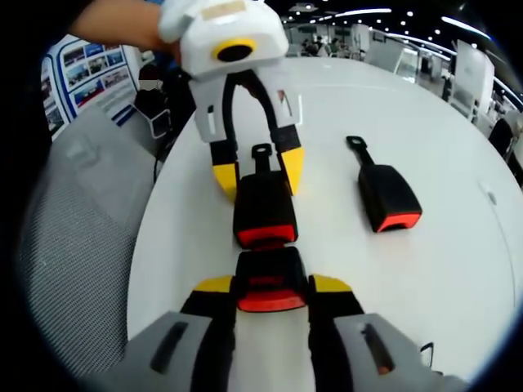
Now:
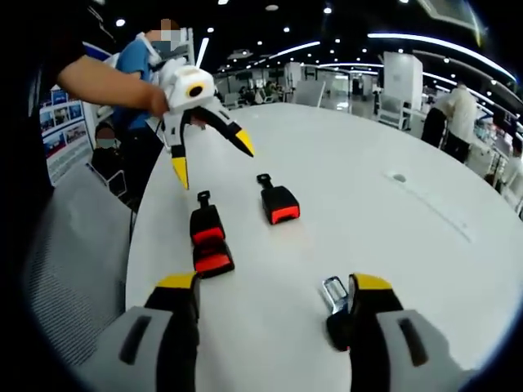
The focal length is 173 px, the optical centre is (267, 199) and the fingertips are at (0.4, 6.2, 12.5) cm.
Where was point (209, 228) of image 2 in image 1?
[269, 227]
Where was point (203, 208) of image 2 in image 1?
[259, 174]
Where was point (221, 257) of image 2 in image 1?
[289, 298]
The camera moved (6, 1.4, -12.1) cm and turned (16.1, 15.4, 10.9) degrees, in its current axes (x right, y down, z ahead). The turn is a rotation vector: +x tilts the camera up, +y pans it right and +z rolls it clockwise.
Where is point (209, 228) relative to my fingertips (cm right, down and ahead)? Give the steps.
Same point in image 1: (269, 227)
Lens distortion: small
Without the rotation = (269, 227) rotated by (-16.1, -15.4, -10.9) degrees = (231, 286)
Shift in y = 286 - 228 = 58 px
Pixels from centre = 286 - 199 = 87 px
Depth = (focal length * move down - pixels from centre * move ahead) / shift = (173 * 1.4 - 87 * (-12.1)) / 58 = (242.2 - (-1052.7)) / 58 = 1294.9 / 58 = 22.3 cm
Right of the camera: about -7.9 cm
Down from the camera: about 3.8 cm
Offset = (right, down, depth) - fingertips = (-7.9, 3.8, 22.3) - (0.4, 6.2, 12.5) = (-8.3, -2.4, 9.8) cm
Between the fingers? no
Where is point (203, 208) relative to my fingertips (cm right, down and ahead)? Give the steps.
Same point in image 1: (259, 174)
Lens distortion: small
Without the rotation = (259, 174) rotated by (-16.1, -15.4, -10.9) degrees = (210, 230)
Shift in y = 230 - 208 = 22 px
Pixels from centre = 230 - 199 = 31 px
Depth = (focal length * move down - pixels from centre * move ahead) / shift = (173 * 1.4 - 31 * (-12.1)) / 22 = (242.2 - (-375.1)) / 22 = 617.3 / 22 = 28.1 cm
Right of the camera: about -11.0 cm
Down from the camera: about 1.5 cm
Offset = (right, down, depth) - fingertips = (-11.0, 1.5, 28.1) - (0.4, 6.2, 12.5) = (-11.4, -4.7, 15.6) cm
Between the fingers? no
